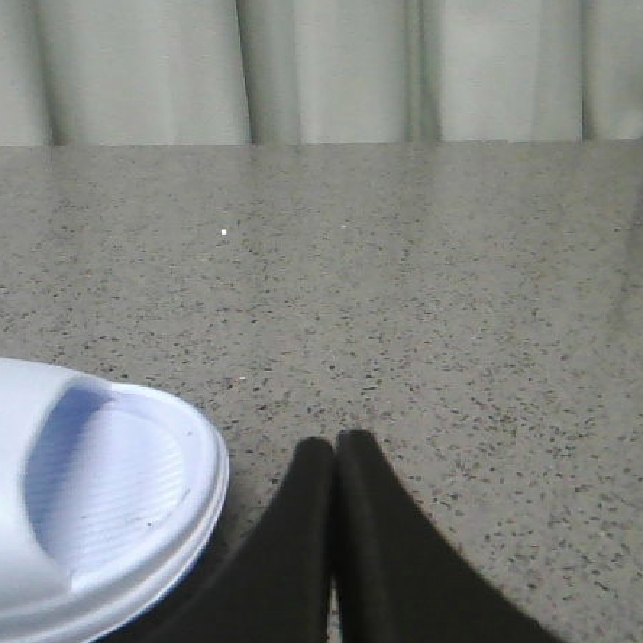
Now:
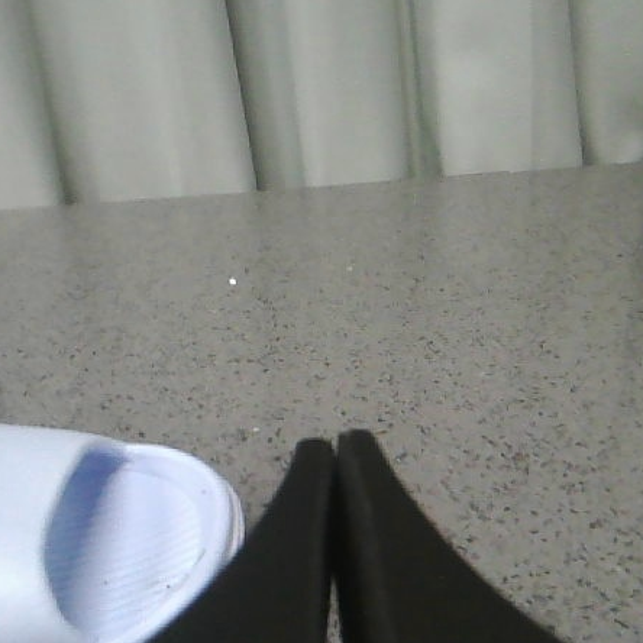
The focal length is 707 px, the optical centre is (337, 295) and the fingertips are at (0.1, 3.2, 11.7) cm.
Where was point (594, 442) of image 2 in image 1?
[582, 410]
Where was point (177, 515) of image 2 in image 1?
[161, 454]
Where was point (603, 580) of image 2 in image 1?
[585, 543]
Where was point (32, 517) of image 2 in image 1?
[12, 449]
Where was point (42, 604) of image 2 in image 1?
[19, 534]
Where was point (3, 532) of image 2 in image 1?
out of view
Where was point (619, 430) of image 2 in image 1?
[608, 400]
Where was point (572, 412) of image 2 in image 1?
[562, 379]
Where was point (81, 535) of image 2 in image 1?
[61, 468]
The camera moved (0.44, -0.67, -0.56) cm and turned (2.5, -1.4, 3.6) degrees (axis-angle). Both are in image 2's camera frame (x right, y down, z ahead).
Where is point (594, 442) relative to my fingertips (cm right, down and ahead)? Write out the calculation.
Same point in image 1: (582, 410)
Lens distortion: small
With the camera's turn undone = (582, 410) rotated by (-2.5, 1.4, -3.6) degrees = (611, 427)
Shift in x = 611 - 594 = 17 px
Pixels from centre = 611 - 337 = 274 px
Depth = (focal length · move right - pixels from centre · move ahead) / shift = (707 · 0.44 - 274 · (-0.56)) / 17 = (311.08 - (-153.44)) / 17 = 464.52 / 17 = 27.3 cm
Right of the camera = (x - centre x) · depth / focal length = (594 - 337) · 27.3 / 707 = 9.9 cm
Down from the camera = (y - centre y) · depth / focal length = (442 - 295) · 27.3 / 707 = 5.7 cm
From the fingertips = (right, down, depth) - fingertips = (9.9, 5.7, 27.3) - (0.1, 3.2, 11.7) = (9.8, 2.5, 15.6) cm
Between the fingers? no
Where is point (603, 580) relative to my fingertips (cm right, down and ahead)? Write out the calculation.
Same point in image 1: (585, 543)
Lens distortion: small
With the camera's turn undone = (585, 543) rotated by (-2.5, 1.4, -3.6) degrees = (625, 564)
Shift in x = 625 - 603 = 22 px
Pixels from centre = 625 - 337 = 288 px
Depth = (focal length · move right - pixels from centre · move ahead) / shift = (707 · 0.44 - 288 · (-0.56)) / 22 = (311.08 - (-161.28)) / 22 = 472.36 / 22 = 21.5 cm
Right of the camera = (x - centre x) · depth / focal length = (603 - 337) · 21.5 / 707 = 8.1 cm
Down from the camera = (y - centre y) · depth / focal length = (580 - 295) · 21.5 / 707 = 8.7 cm
From the fingertips = (right, down, depth) - fingertips = (8.1, 8.7, 21.5) - (0.1, 3.2, 11.7) = (8.0, 5.5, 9.8) cm
Between the fingers? no
